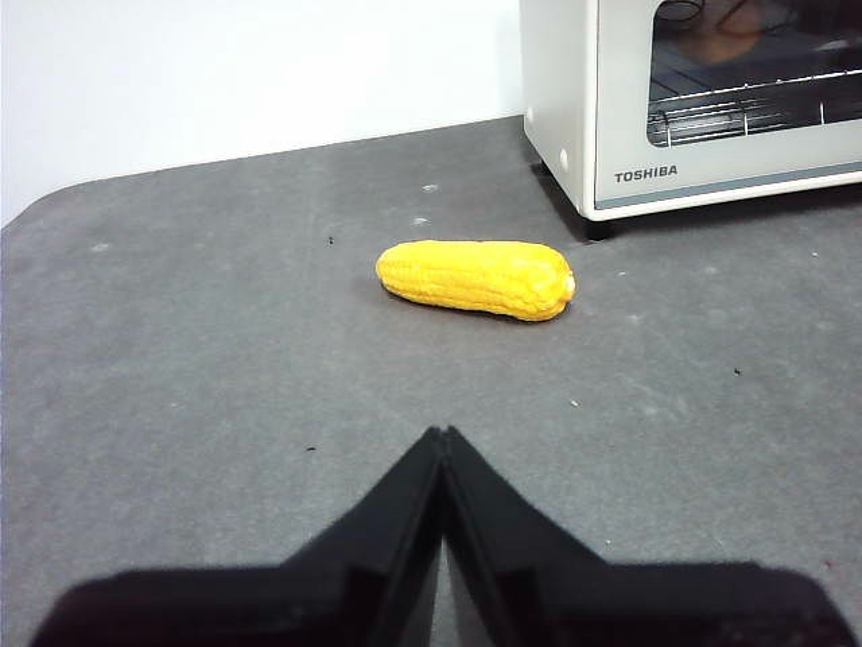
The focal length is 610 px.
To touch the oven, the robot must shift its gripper 0.158 m to the right, 0.067 m up and 0.295 m forward.
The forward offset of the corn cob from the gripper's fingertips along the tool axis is 0.241 m.
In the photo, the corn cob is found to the right of the gripper.
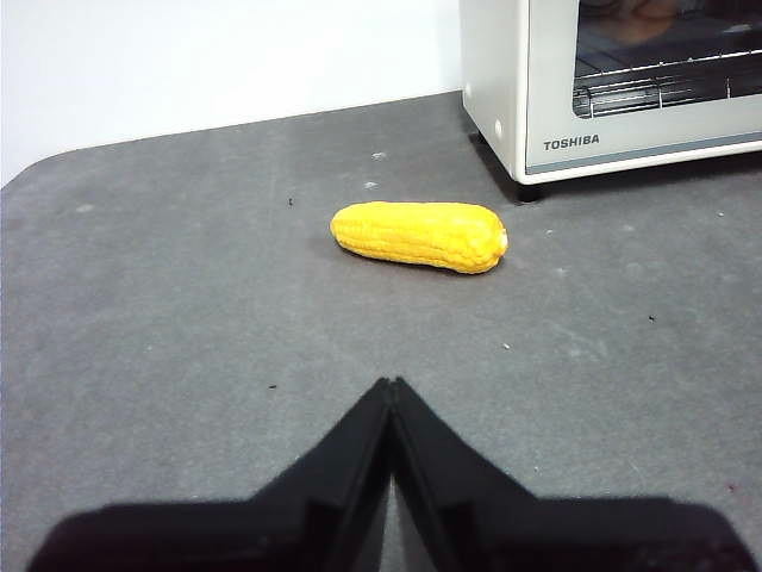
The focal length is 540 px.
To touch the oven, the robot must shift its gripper 0.157 m to the right, 0.071 m up and 0.295 m forward.
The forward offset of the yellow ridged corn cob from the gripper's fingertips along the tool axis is 0.240 m.
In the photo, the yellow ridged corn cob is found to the right of the gripper.
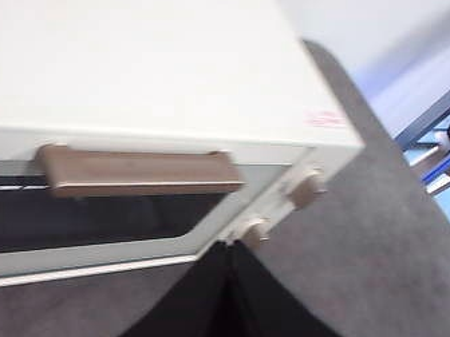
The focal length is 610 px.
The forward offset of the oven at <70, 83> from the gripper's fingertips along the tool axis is 0.209 m.
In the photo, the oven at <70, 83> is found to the left of the gripper.
